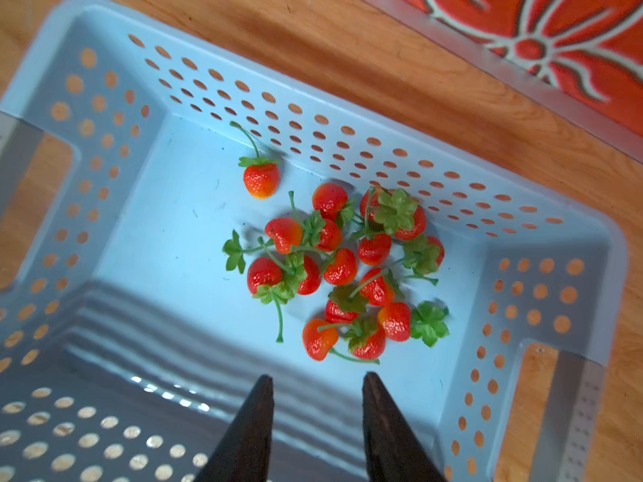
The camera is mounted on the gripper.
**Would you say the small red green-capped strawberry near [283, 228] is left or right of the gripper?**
left

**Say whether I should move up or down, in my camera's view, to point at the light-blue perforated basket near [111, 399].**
down

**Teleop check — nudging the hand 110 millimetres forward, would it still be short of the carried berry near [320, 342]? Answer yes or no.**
no

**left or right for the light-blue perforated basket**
left

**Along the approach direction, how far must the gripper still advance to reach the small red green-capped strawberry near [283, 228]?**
107 millimetres

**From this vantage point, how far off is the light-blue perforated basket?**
178 millimetres

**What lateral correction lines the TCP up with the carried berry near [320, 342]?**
1 millimetre to the left

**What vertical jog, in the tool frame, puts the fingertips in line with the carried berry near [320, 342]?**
54 millimetres down

